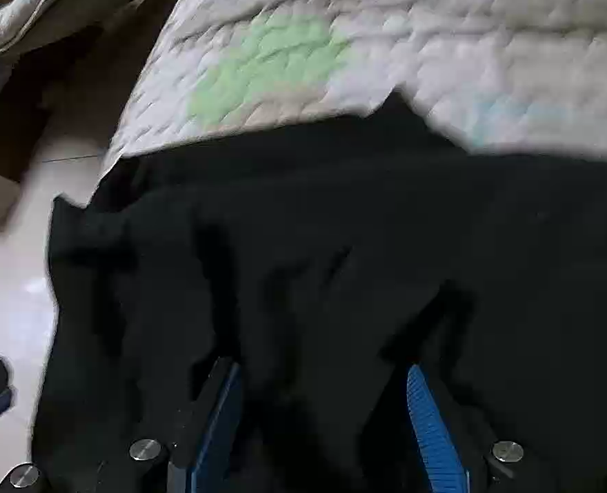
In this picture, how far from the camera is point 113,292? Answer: 162 millimetres
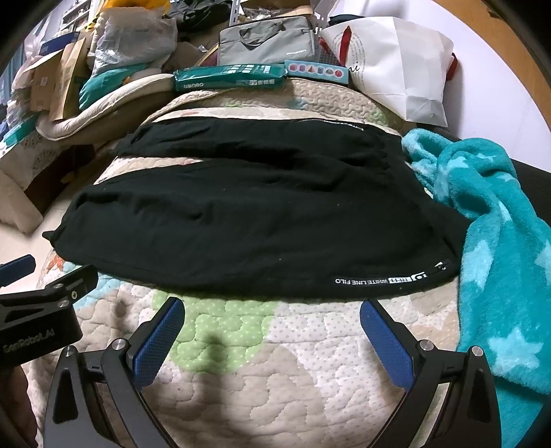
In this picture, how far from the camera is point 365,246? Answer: 191 millimetres
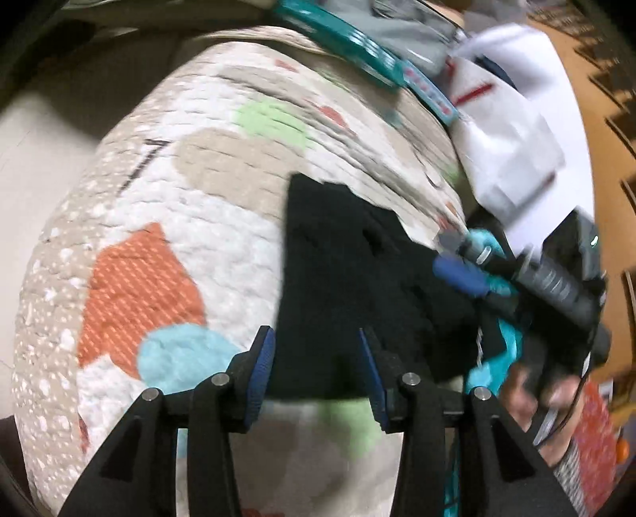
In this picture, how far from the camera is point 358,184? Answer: 297 millimetres
